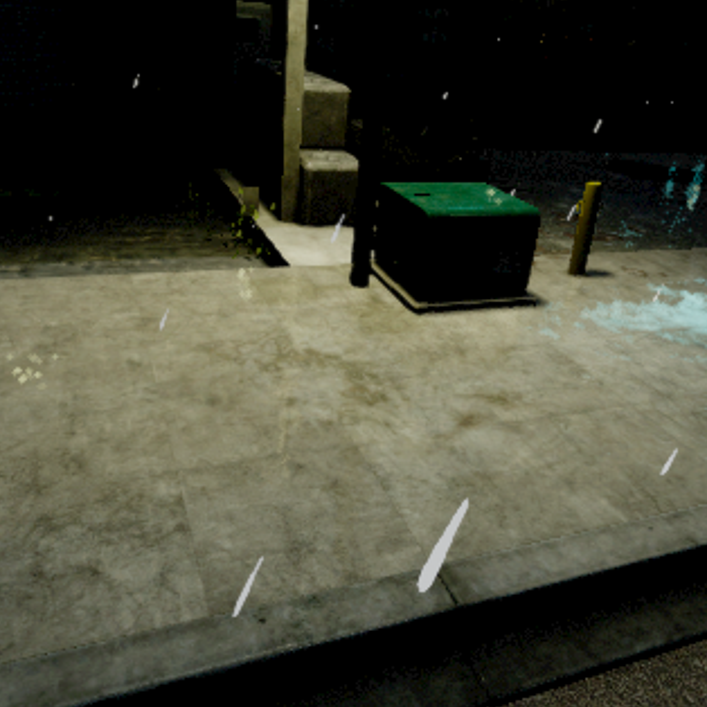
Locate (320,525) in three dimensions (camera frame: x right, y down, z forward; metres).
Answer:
(-0.19, 1.02, 4.44)

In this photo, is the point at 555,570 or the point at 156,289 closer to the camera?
the point at 555,570

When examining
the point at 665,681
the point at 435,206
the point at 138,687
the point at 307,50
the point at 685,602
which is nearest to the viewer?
the point at 138,687

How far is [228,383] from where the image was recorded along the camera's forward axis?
591cm

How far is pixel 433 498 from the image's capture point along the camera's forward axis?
4.74m

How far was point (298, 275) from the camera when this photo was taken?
8267mm

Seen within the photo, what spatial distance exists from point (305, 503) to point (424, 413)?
1.47 metres

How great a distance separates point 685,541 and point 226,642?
9.30 feet

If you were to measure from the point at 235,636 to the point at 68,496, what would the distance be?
1.55m

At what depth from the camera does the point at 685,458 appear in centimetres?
538

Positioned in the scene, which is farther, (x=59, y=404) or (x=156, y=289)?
(x=156, y=289)

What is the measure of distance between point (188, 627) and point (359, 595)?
88 cm

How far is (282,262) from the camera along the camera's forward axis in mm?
9619

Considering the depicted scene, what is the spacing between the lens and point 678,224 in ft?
41.2

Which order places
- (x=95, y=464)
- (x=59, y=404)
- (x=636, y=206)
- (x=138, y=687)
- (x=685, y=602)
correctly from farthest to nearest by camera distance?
(x=636, y=206)
(x=59, y=404)
(x=95, y=464)
(x=685, y=602)
(x=138, y=687)

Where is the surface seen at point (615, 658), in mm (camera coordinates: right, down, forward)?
(1424, 1634, 3935)

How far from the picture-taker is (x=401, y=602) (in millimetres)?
3897

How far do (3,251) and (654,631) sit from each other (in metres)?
9.53

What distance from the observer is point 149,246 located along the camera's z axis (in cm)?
1093

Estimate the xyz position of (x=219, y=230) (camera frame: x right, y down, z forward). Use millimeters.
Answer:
(-2228, -2100, 12109)

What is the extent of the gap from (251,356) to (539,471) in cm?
267

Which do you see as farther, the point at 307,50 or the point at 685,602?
the point at 307,50

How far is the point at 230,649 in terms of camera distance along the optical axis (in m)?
3.57
